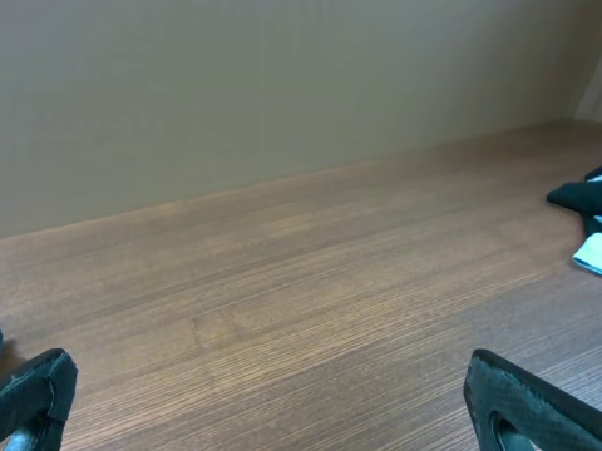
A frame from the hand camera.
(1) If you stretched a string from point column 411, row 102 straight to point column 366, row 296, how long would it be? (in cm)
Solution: 44.6 cm
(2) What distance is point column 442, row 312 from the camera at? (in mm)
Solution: 380 mm
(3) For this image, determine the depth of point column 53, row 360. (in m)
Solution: 0.084 m
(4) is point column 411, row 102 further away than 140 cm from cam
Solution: no
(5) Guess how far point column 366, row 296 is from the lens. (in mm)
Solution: 403 mm
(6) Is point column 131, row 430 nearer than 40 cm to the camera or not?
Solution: yes
